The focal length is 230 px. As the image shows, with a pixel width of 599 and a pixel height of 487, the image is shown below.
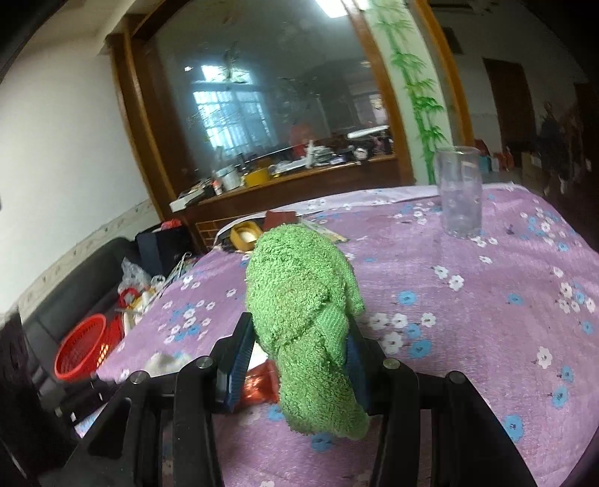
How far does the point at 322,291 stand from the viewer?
102 millimetres

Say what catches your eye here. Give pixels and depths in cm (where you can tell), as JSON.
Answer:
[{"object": "green towel", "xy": [303, 311], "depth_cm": 9.8}, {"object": "clear glass", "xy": [459, 191]}, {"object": "red basket", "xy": [81, 352]}, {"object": "reddish-brown snack packet", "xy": [258, 386], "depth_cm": 19.2}]

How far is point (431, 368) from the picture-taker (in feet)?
0.569

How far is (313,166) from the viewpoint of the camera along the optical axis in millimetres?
822

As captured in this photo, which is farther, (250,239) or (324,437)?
(250,239)

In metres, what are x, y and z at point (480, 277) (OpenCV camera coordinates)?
(0.252, 0.025, 0.237)

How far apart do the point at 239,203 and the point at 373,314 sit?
86.6cm

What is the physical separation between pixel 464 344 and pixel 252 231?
48.7 centimetres

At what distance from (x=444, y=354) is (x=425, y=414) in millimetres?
69

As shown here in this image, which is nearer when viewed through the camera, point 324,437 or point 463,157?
point 324,437

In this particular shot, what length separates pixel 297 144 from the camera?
0.919m

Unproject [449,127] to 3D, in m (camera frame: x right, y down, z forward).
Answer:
(0.594, -0.509, 0.628)

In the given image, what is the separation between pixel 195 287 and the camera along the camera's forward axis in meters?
0.455

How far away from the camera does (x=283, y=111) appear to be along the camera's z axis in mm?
855

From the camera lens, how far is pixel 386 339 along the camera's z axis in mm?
226

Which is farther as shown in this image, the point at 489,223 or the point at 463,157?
the point at 489,223

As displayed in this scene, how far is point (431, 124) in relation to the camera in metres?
0.661

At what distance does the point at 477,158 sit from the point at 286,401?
412 millimetres
